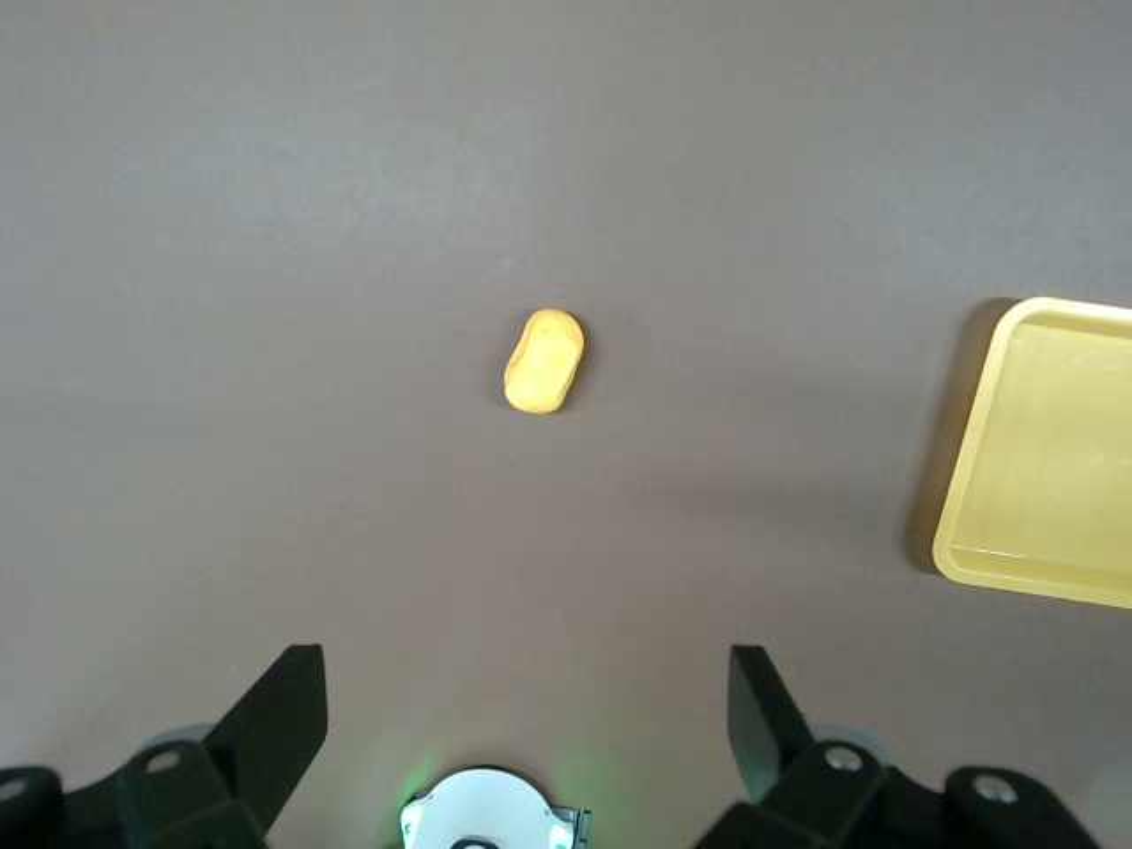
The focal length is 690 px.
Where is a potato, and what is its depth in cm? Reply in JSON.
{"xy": [543, 361], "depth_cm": 59.4}
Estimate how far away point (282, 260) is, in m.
0.635
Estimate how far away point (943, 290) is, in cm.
59.7
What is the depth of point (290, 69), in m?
0.596
